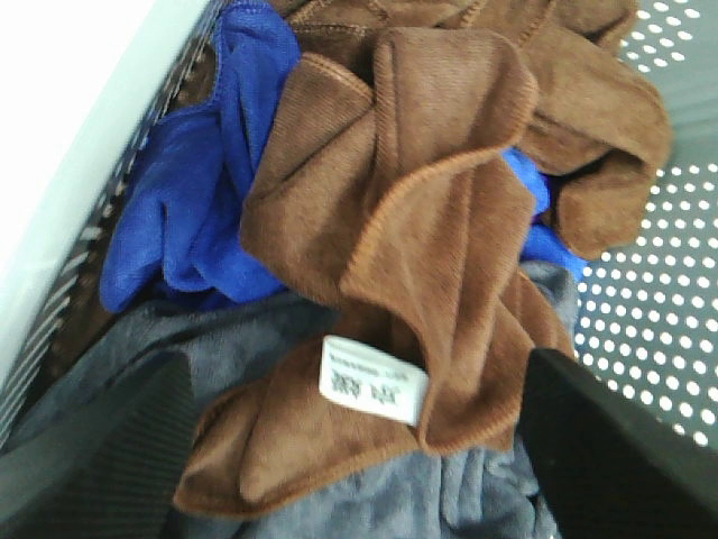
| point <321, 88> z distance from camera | 20.3 centimeters |
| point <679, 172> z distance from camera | 31.1 centimeters |
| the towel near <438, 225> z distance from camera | 20.0 centimeters |
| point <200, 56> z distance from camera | 22.2 centimeters |
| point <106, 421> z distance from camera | 8.7 centimeters |
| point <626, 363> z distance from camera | 29.1 centimeters |
